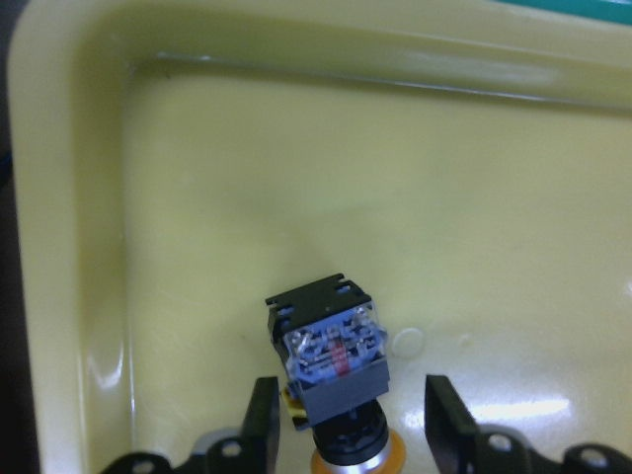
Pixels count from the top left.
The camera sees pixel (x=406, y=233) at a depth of 18.5cm.
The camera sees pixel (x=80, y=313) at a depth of 13.6cm.
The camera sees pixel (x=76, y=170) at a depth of 12.8cm.
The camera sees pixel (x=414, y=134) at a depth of 17.6cm.
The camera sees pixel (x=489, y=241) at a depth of 19.7cm.
